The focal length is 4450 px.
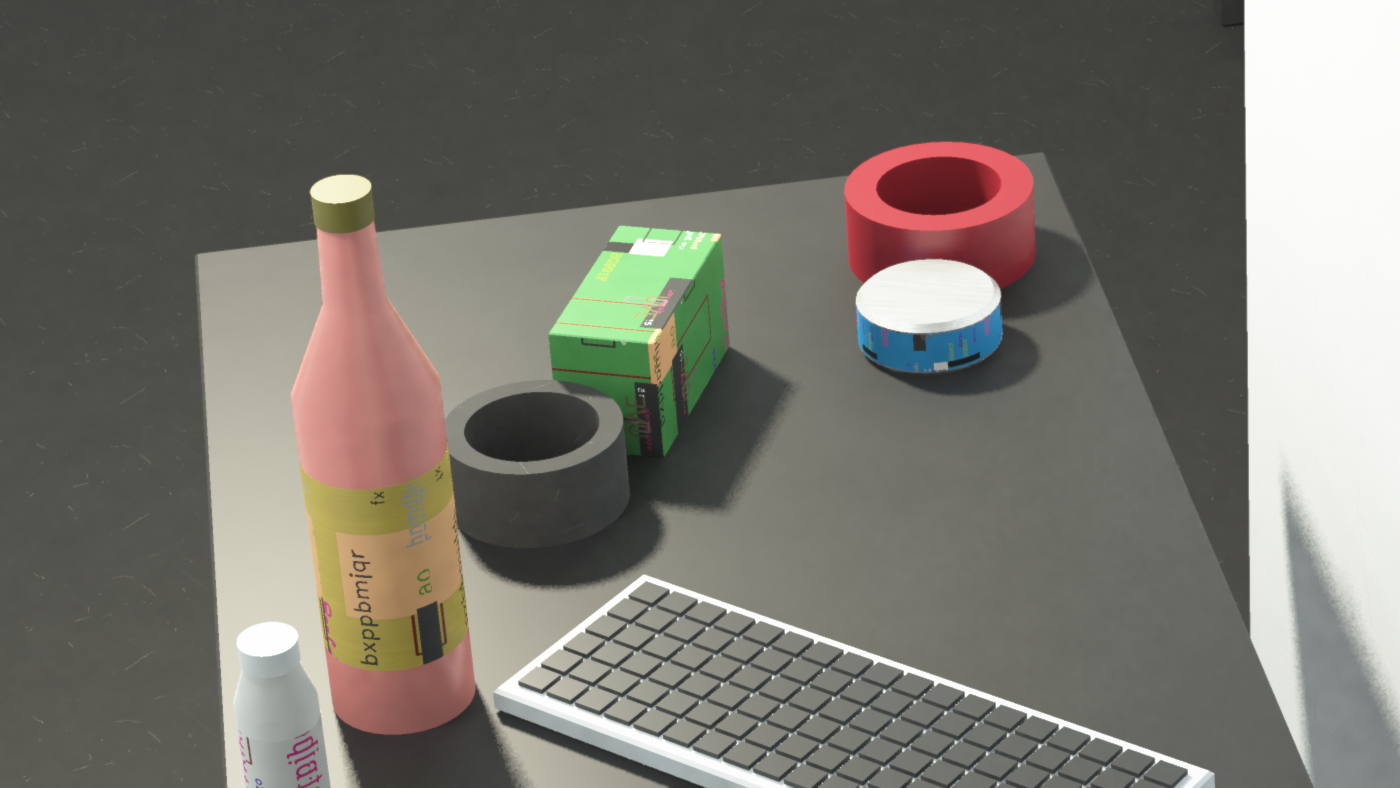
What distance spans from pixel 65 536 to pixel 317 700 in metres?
1.516

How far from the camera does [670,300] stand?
254.0 centimetres

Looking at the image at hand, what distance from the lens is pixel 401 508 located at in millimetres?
2251

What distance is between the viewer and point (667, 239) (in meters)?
2.603

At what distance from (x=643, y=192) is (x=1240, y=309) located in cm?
59.8

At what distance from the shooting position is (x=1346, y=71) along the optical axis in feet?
8.360

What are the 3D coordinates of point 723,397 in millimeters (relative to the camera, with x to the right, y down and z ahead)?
(14, 2, 2592)

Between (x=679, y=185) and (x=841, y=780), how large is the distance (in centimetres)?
196.5

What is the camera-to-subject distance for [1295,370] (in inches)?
109.90

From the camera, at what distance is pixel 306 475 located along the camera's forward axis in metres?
2.259

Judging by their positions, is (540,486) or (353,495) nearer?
(353,495)

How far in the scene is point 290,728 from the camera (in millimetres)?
2196

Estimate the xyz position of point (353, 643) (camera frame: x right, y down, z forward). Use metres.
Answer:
(-0.178, 0.128, 2.294)

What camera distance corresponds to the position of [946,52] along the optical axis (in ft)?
14.275

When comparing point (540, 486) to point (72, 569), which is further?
point (72, 569)

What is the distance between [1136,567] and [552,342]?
1.183 feet

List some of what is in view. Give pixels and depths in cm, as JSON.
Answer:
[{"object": "bottle", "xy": [378, 490], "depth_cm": 224.2}]

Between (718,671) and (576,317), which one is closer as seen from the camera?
(718,671)
